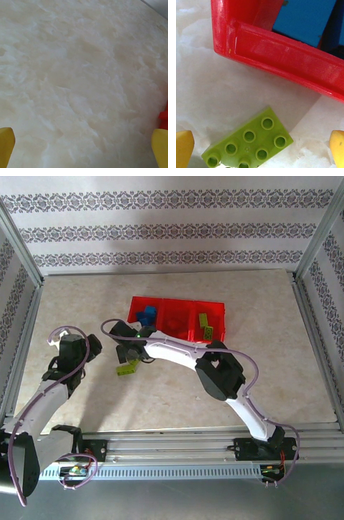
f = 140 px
Question: What about the red tray at (x=296, y=61), within 10cm of the jaw tips? (yes/no)
Answer: yes

